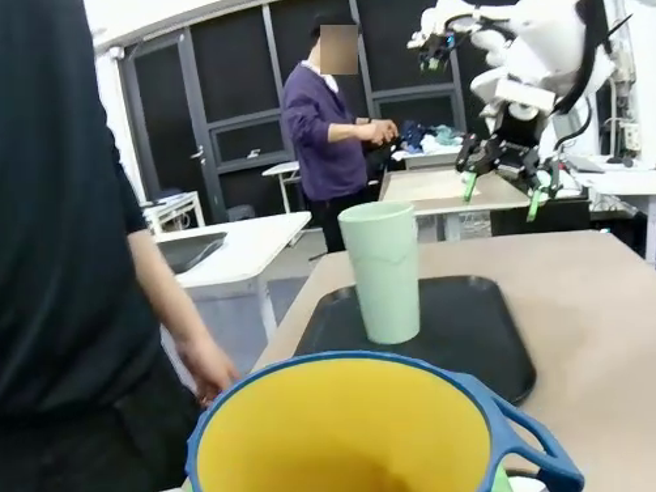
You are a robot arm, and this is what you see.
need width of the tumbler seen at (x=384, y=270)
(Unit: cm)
My estimate is 7.6 centimetres.

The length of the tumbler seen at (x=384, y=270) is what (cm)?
It's about 17.5 centimetres long.

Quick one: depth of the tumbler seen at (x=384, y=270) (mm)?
About 525 millimetres from the camera.

